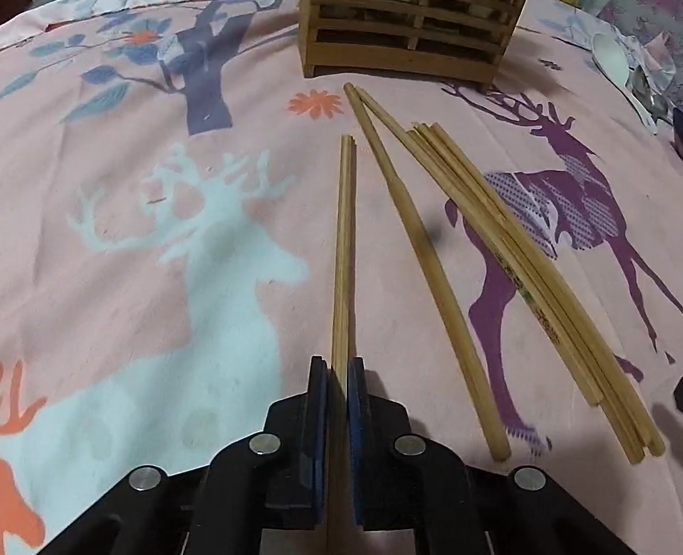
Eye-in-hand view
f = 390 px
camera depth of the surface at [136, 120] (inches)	6.9
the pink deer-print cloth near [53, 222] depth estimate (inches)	5.4
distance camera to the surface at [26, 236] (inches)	5.1
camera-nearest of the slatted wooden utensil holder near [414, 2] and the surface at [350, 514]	surface at [350, 514]
